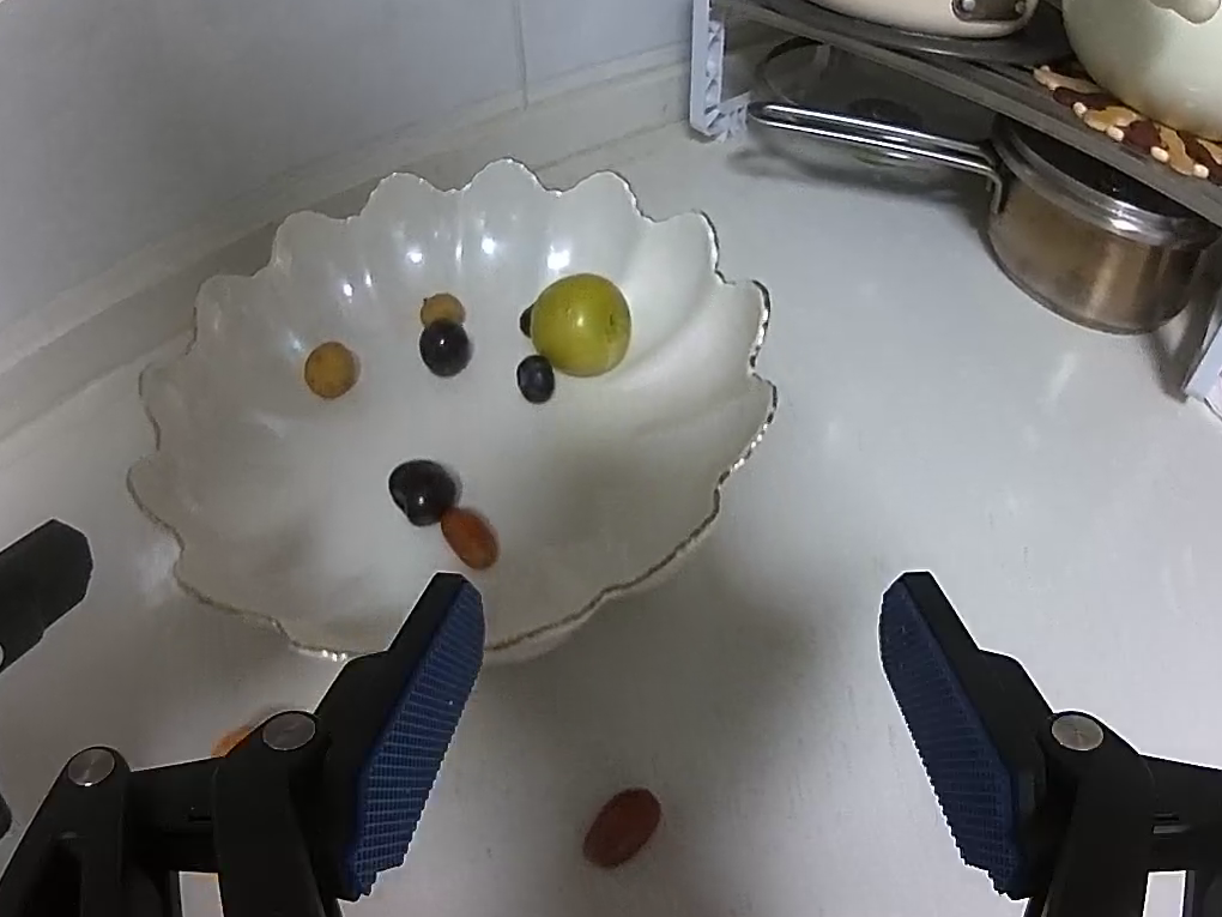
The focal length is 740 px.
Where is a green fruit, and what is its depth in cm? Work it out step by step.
Location: (581, 319)
Edge pixels: (580, 273), (580, 376)
Size in pixels = 376 − 273 = 103 px
Actual size ≈ 4.8 cm
Depth = focal length × actual size / size in pixels = 740 × 4.8 / 103 = 34.5 cm
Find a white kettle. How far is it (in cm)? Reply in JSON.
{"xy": [1180, 10], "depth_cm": 23.7}
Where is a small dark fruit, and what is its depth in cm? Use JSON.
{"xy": [421, 487], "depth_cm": 28.7}
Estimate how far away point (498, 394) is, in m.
0.353
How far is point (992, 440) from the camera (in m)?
0.348
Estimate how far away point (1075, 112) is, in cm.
34.1
